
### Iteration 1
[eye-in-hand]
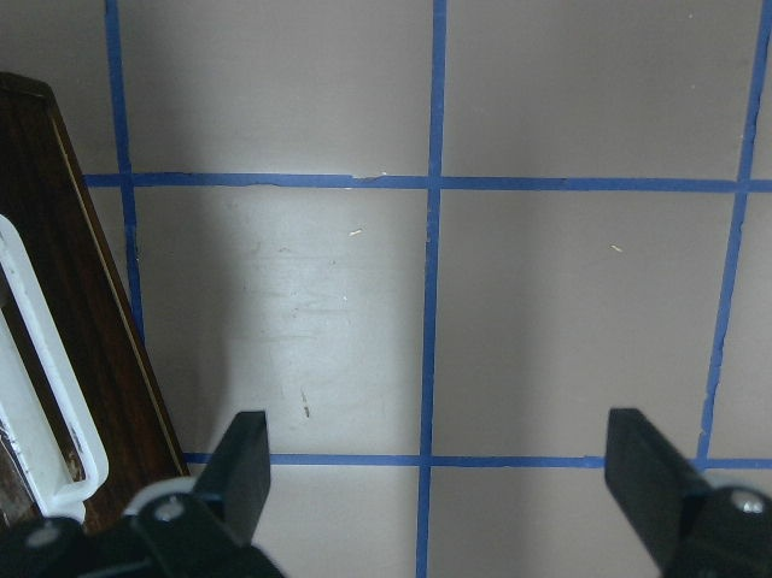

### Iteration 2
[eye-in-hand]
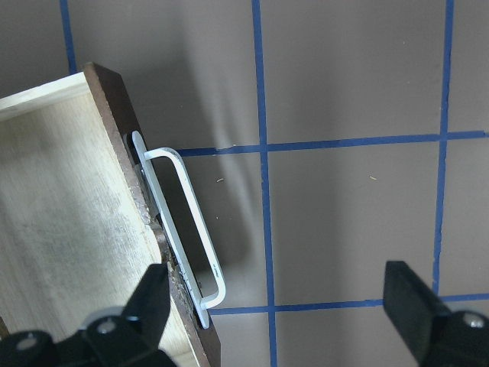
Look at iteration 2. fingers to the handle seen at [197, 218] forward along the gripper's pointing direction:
17 centimeters
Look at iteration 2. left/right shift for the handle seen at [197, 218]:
left: 7 centimeters
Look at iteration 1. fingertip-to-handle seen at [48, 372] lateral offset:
left: 20 centimeters
